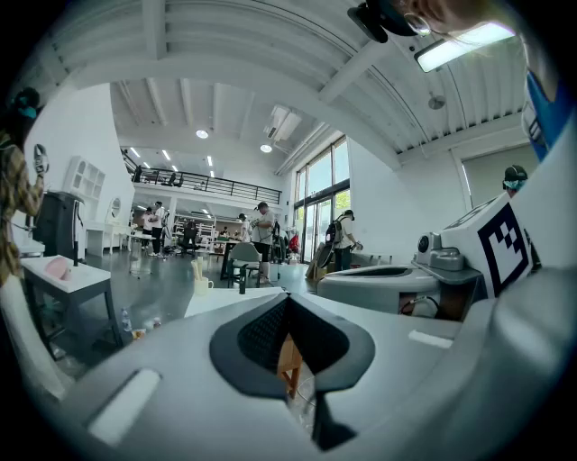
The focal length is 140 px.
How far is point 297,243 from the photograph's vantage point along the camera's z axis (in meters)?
5.210

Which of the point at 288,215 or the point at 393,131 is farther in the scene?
the point at 288,215

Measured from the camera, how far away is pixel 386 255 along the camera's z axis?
1.934 m

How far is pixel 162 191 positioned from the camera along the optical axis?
190.25 inches

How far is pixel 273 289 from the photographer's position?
955 millimetres

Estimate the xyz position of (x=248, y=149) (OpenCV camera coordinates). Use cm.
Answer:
(-208.1, -423.1, 669.1)

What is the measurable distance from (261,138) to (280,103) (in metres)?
2.298

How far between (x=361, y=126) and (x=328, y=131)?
3.222 m

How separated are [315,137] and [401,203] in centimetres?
389.3

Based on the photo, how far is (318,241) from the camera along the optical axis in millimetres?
4665

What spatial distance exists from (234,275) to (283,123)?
5234 mm

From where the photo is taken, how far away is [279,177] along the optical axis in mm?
7538

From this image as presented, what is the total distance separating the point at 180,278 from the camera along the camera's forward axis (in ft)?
6.582

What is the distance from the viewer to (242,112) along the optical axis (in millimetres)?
4665

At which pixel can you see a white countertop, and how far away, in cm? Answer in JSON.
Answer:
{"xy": [212, 301], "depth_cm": 64.9}

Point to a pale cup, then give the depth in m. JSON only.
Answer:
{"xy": [196, 275], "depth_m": 0.708}

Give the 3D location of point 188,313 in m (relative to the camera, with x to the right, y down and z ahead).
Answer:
(-0.441, 0.396, 0.473)

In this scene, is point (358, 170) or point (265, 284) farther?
point (358, 170)

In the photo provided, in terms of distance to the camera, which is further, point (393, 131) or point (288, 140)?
point (288, 140)
